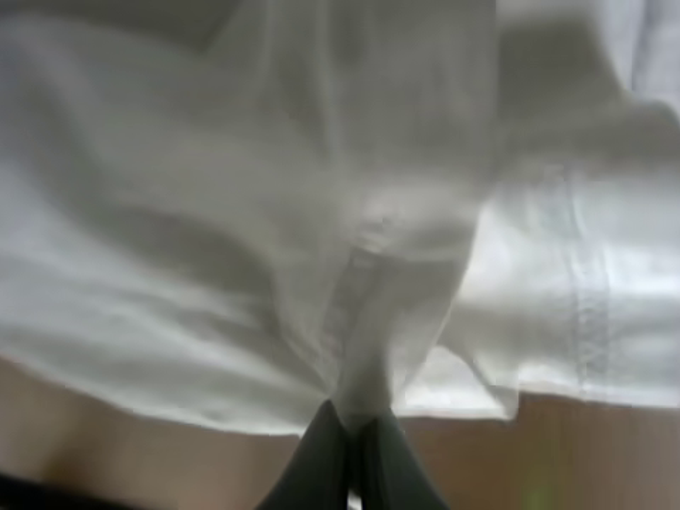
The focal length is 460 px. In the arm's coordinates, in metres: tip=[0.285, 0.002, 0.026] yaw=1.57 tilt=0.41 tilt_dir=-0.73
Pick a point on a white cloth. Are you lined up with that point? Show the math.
White cloth: at (483, 231)
Where the gripper would land: (395, 295)
Error right in the picture ≈ 0.019 m
Error up in the picture ≈ 0.020 m
Picture right, in the arm's axes = (cos(yaw), sin(yaw)) = (cos(1.57), sin(1.57)) = (0.001, 1.000)
Picture up, in the arm's axes = (-sin(yaw), cos(yaw)) = (-1.000, 0.001)
Move = error right * picture right + error up * picture up = 0.019 * (0.001, 1.000) + 0.020 * (-1.000, 0.001) = (-0.020, 0.019) m
Goal = tip + move = (0.285, 0.002) + (-0.020, 0.019) = (0.265, 0.021) m
Distance to move = sqrt((-0.020)^2 + 0.019^2) = 0.028 m
Lined up (within 0.02 m)? 0.028 >= 0.02, so no
